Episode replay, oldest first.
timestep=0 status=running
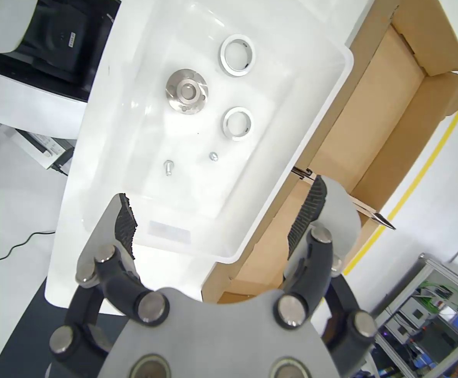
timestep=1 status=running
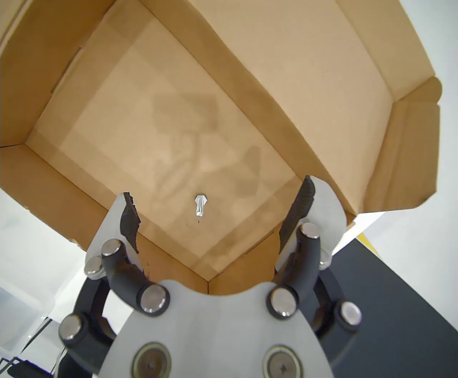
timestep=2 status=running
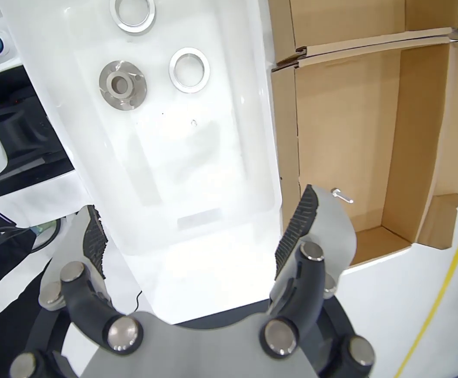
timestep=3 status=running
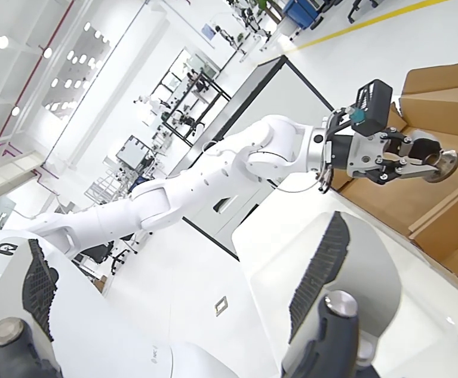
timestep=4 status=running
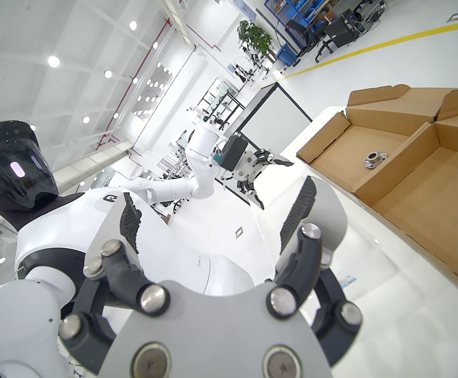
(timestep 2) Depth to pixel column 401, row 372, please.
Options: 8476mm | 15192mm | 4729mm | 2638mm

2638mm

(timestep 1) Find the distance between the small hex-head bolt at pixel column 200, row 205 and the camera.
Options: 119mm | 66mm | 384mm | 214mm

214mm

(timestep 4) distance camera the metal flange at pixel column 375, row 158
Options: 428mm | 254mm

428mm

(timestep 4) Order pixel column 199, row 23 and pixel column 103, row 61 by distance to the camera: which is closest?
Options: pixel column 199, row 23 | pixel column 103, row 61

pixel column 103, row 61

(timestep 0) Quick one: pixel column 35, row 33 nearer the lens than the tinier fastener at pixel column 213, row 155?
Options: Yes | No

No

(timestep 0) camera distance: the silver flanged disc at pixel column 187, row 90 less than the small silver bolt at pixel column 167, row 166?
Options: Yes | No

Yes

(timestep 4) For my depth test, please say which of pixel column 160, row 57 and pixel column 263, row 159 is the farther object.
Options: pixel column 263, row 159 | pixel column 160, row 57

pixel column 160, row 57

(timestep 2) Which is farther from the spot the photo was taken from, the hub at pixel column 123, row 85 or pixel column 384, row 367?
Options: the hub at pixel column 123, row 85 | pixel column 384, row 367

pixel column 384, row 367

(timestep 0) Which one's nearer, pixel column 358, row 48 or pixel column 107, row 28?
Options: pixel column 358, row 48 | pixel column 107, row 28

pixel column 358, row 48

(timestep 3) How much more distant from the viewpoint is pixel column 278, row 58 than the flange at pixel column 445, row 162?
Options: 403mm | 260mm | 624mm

624mm

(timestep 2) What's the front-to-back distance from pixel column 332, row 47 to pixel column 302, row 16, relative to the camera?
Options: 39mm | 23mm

39mm

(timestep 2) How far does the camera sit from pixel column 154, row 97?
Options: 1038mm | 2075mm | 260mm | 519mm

260mm

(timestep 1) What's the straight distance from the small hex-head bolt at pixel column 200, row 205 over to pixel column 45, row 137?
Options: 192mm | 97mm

192mm

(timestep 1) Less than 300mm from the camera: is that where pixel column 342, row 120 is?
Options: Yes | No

Yes

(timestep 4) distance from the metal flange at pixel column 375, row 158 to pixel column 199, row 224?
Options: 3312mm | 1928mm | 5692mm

3312mm

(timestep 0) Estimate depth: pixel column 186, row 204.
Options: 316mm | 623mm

316mm

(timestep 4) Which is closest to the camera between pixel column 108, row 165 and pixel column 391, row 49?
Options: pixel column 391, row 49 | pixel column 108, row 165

pixel column 391, row 49

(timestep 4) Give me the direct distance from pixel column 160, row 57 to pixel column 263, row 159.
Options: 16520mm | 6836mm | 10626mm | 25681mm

6836mm

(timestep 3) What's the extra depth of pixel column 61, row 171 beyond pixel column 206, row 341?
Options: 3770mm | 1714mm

3770mm

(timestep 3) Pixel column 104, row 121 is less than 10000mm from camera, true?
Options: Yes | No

Yes

